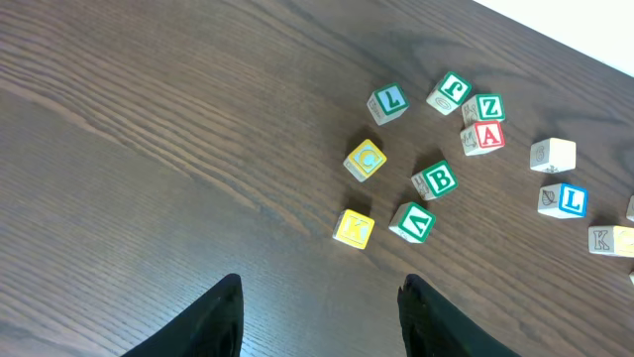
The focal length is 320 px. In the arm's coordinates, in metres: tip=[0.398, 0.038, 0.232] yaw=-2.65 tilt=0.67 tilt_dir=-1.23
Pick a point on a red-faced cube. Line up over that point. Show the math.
Red-faced cube: pixel (482, 137)
Spot straight below the gripper: (291, 258)
Gap right in the image ≈ 0.197 m
Gap up in the image ≈ 0.126 m
Image right, in the arm's axes = (cos(yaw), sin(yaw)) = (cos(-2.65), sin(-2.65)) = (-0.882, -0.472)
Image up, in the arm's axes = (-sin(yaw), cos(yaw)) = (0.472, -0.882)
Move = gap right * image right + gap up * image up = 0.197 * (-0.882, -0.472) + 0.126 * (0.472, -0.882) = (-0.114, -0.204) m
New position = tip + move = (0.398, 0.038) + (-0.114, -0.204) = (0.284, -0.166) m
Length of the move = sqrt((-0.114)^2 + (-0.204)^2) = 0.234 m
Lined up before the move (within 0.02 m)? 0.234 >= 0.02, so no
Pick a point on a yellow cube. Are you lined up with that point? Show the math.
Yellow cube: pixel (355, 224)
Spot straight below the gripper: (291, 258)
Gap right in the image ≈ 0.059 m
Gap up in the image ≈ 0.033 m
Image right, in the arm's axes = (cos(yaw), sin(yaw)) = (cos(-2.65), sin(-2.65)) = (-0.882, -0.472)
Image up, in the arm's axes = (-sin(yaw), cos(yaw)) = (0.472, -0.882)
Move = gap right * image right + gap up * image up = 0.059 * (-0.882, -0.472) + 0.033 * (0.472, -0.882) = (-0.036, -0.057) m
New position = tip + move = (0.398, 0.038) + (-0.036, -0.057) = (0.362, -0.019) m
Length of the move = sqrt((-0.036)^2 + (-0.057)^2) = 0.067 m
Lined up (within 0.02 m)? 0.067 >= 0.02, so no
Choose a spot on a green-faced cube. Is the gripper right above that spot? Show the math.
Green-faced cube: pixel (388, 103)
Spot straight below the gripper: (291, 258)
Gap right in the image ≈ 0.096 m
Gap up in the image ≈ 0.157 m
Image right, in the arm's axes = (cos(yaw), sin(yaw)) = (cos(-2.65), sin(-2.65)) = (-0.882, -0.472)
Image up, in the arm's axes = (-sin(yaw), cos(yaw)) = (0.472, -0.882)
Move = gap right * image right + gap up * image up = 0.096 * (-0.882, -0.472) + 0.157 * (0.472, -0.882) = (-0.011, -0.184) m
New position = tip + move = (0.398, 0.038) + (-0.011, -0.184) = (0.387, -0.146) m
Length of the move = sqrt((-0.011)^2 + (-0.184)^2) = 0.184 m
Lined up (within 0.02 m)? 0.184 >= 0.02, so no
